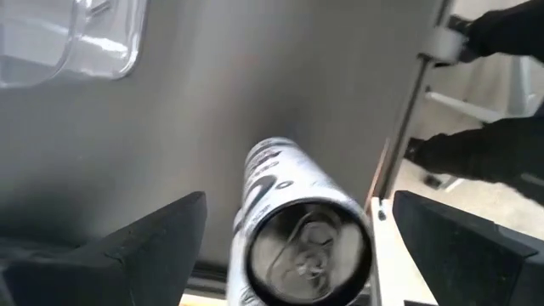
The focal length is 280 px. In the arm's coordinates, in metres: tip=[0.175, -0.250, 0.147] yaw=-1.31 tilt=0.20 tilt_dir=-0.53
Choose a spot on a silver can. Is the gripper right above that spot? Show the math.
Silver can: pixel (303, 234)
Spot straight below the gripper: (299, 203)
Offset right in the image: about 0.000 m
Offset up in the image: about -0.009 m
Image right, in the arm's axes = (cos(yaw), sin(yaw)) = (cos(-1.31), sin(-1.31)) = (0.258, -0.966)
Image up, in the arm's axes = (-sin(yaw), cos(yaw)) = (0.966, 0.258)
Move = offset right * image right + offset up * image up = 0.000 * (0.258, -0.966) + (-0.009) * (0.966, 0.258) = (-0.009, -0.002) m
New position = tip + move = (0.175, -0.250) + (-0.009, -0.002) = (0.166, -0.252) m
Distance to move = sqrt((-0.009)^2 + (-0.002)^2) = 0.009 m
Lined up (within 0.02 m)? 0.009 < 0.02, so yes
